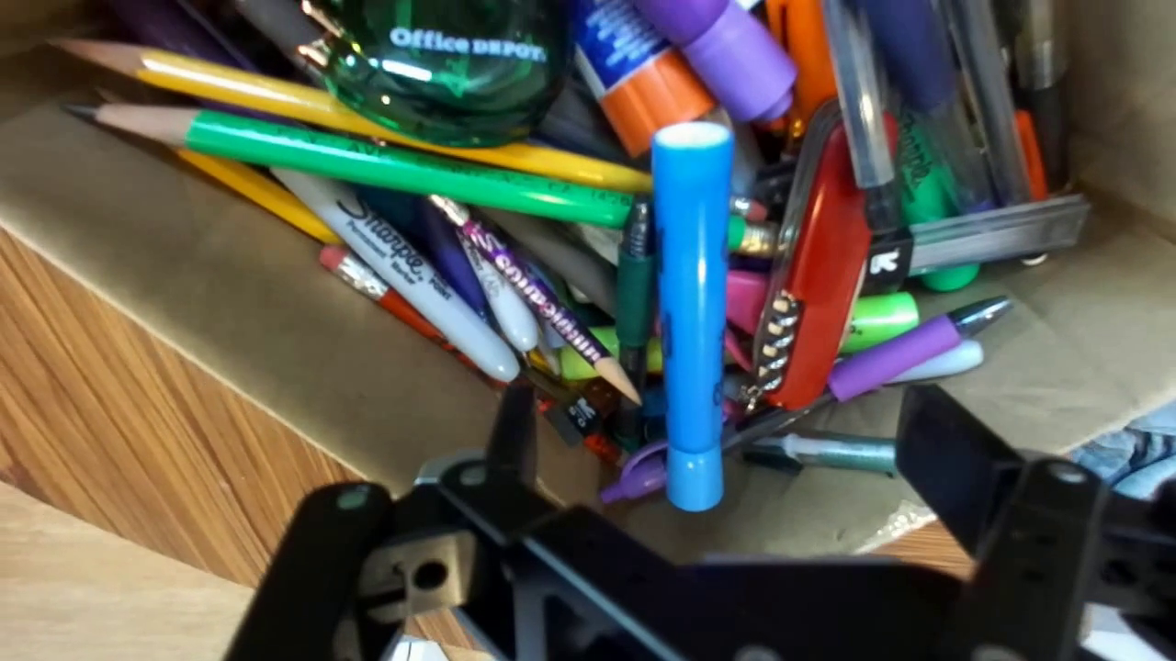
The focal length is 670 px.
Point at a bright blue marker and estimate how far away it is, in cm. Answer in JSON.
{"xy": [694, 303], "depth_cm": 16.7}
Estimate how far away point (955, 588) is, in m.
0.090
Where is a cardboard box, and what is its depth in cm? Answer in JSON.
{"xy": [277, 303], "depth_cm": 16.0}
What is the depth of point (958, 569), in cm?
33.4
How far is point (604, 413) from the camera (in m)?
0.233
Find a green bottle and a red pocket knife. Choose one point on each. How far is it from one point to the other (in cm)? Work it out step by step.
Green bottle: at (449, 70), depth ≈ 13.8 cm
Red pocket knife: at (823, 276), depth ≈ 17.5 cm
Gap across the image ≈ 9.7 cm
Depth gap = 17.5 - 13.8 = 3.7 cm
Straight-line distance = √(gap across the image² + depth gap²) = √(9.7² + 3.7²) = 10.4 cm
